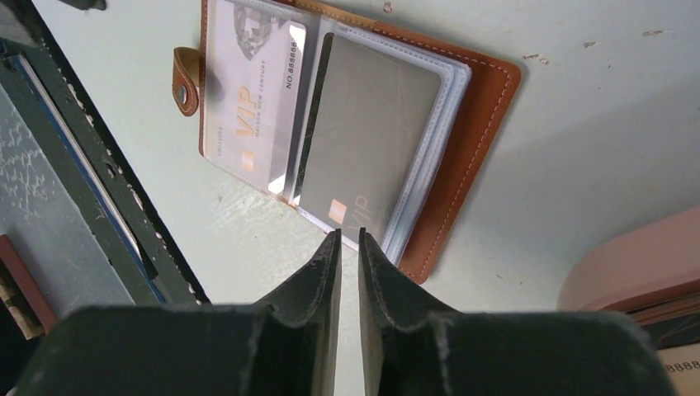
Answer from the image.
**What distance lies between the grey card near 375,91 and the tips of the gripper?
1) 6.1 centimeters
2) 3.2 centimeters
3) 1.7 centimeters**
1)

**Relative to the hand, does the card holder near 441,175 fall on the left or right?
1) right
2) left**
1)

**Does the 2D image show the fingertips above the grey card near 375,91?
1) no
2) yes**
1)

